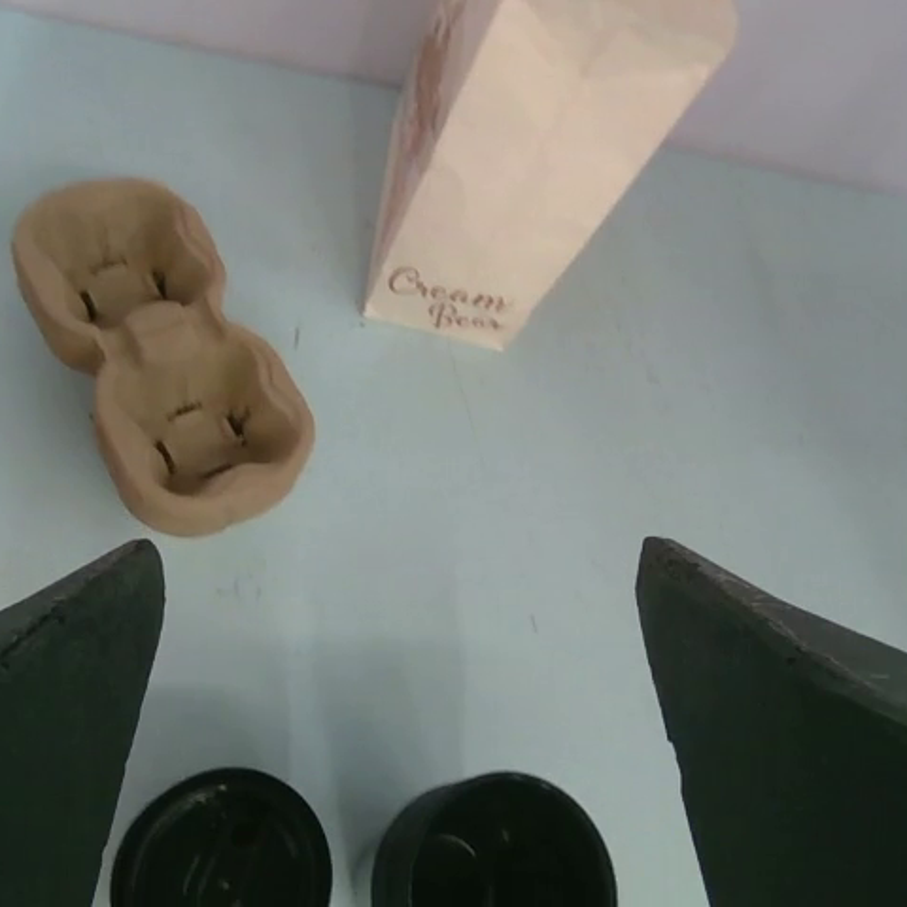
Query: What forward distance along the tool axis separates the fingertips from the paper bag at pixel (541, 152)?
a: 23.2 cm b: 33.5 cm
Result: b
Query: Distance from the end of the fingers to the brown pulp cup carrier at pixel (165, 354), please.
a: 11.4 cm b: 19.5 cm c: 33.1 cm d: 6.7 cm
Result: c
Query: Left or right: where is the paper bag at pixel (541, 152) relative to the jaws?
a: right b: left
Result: a
